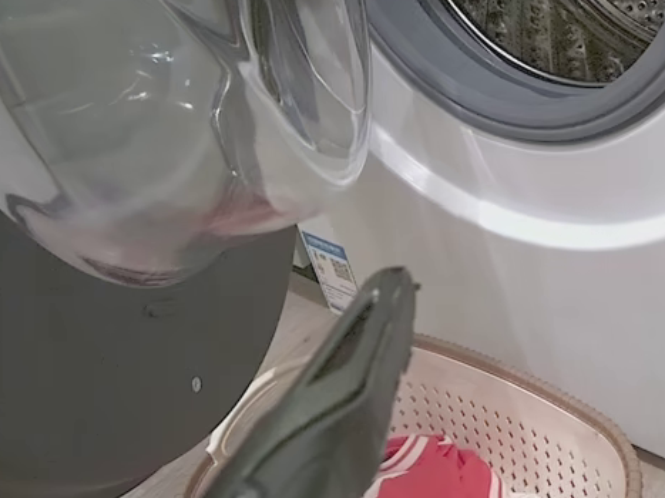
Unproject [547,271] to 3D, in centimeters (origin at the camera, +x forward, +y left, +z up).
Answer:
(54.4, -16.8, -2.1)

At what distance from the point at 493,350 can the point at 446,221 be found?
0.490 feet

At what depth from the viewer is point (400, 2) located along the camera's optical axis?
558 mm

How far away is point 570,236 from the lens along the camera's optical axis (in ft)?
1.674

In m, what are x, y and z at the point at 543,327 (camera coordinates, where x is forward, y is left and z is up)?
(0.590, -0.177, -0.072)

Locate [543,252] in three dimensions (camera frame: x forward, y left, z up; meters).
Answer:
(0.533, -0.161, -0.006)

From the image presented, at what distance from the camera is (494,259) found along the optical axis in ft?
1.920

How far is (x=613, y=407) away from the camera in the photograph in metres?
0.585

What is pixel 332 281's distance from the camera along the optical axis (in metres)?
0.821

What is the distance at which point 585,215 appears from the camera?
0.499 metres

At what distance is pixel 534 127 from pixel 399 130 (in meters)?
0.141

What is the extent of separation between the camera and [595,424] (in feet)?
1.603

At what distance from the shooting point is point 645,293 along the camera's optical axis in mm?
477

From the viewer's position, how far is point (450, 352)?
1.933ft
